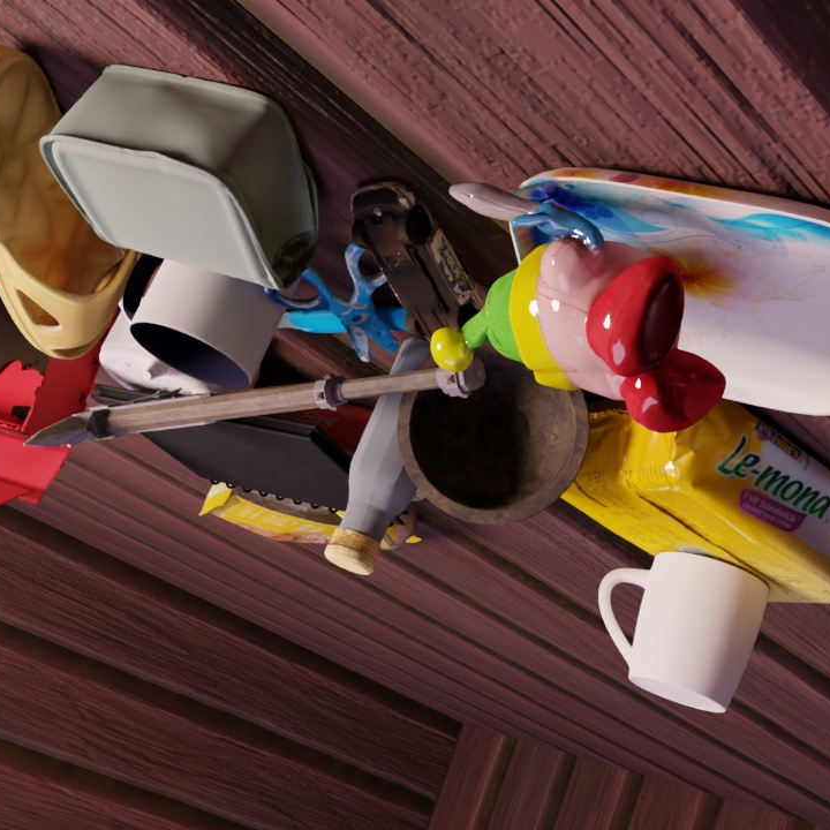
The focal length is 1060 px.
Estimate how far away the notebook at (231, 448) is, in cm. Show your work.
Edges: (91, 397), (348, 465)
Real span parallel to the image plane ~ 22.1 cm
Span in the image = sqrt((348 - 91)**2 + (465 - 397)**2) = 266 px
Distance from the camera = focal length * real span / span in the image = 1060 * 22.1 / 266 = 88.1 cm
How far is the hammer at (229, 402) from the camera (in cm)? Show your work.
Edges: (39, 431), (484, 375)
Real span parallel to the image plane ~ 28.9 cm
Span in the image = sqrt((484 - 39)**2 + (431 - 375)**2) = 449 px
Distance from the camera = focal length * real span / span in the image = 1060 * 28.9 / 449 = 68.2 cm
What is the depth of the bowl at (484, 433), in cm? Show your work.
Edges: (398, 435), (588, 435)
Real span parallel to the image plane ~ 12.3 cm
Span in the image = 588 - 398 = 190 px
Distance from the camera = focal length * real span / span in the image = 1060 * 12.3 / 190 = 68.6 cm
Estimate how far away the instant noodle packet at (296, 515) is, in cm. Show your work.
Edges: (200, 508), (419, 538)
Real span parallel to the image plane ~ 25.0 cm
Span in the image = sqrt((419 - 200)**2 + (538 - 508)**2) = 221 px
Distance from the camera = focal length * real span / span in the image = 1060 * 25.0 / 221 = 119.9 cm
